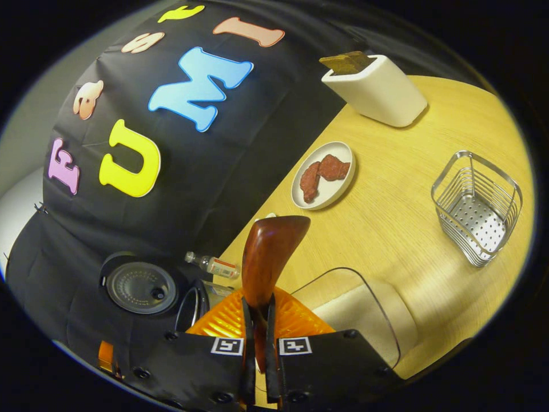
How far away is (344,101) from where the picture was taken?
0.629m

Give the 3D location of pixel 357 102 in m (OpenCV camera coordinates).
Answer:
(0.207, -0.283, 0.341)

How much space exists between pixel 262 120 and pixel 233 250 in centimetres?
63.1

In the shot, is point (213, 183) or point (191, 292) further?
point (213, 183)

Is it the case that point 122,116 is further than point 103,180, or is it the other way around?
point 103,180

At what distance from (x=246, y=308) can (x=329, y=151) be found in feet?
1.571

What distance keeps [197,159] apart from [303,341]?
0.732 meters

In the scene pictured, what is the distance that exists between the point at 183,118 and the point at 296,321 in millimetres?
763

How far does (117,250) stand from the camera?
0.723 m

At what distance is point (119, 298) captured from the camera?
0.290 meters

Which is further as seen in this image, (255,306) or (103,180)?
(103,180)

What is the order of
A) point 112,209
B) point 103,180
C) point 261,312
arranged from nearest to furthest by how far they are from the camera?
point 261,312 < point 103,180 < point 112,209

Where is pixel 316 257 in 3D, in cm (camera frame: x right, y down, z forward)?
(9.1, 12.3, 37.1)

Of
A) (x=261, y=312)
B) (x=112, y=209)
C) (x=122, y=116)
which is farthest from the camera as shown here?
(x=112, y=209)

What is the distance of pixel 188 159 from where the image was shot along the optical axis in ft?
2.136

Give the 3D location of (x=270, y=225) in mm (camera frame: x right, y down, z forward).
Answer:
(-2, 11, 91)

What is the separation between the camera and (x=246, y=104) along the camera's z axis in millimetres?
592

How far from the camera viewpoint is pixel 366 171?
361mm

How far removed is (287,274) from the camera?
41.6 centimetres

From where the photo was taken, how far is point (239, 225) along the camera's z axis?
82.6 centimetres

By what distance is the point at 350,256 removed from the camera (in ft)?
0.983

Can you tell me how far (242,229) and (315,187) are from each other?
481 millimetres

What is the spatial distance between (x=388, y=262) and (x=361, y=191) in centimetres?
17.6
